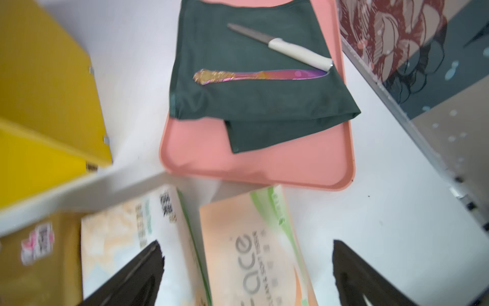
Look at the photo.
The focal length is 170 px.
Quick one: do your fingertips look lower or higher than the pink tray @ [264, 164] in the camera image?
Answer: lower
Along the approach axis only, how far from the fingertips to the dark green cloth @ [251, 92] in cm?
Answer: 21.5 cm
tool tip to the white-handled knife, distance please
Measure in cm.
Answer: 29.8 cm
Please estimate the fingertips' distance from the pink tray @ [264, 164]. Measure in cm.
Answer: 15.2 cm
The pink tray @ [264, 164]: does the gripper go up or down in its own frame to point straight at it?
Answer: down
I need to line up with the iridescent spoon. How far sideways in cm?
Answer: right: 3.0 cm
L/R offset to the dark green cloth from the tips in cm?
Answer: right: 0.8 cm
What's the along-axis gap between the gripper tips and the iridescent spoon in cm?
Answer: 24.1 cm
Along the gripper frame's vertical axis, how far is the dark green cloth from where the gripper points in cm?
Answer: up: 4.5 cm
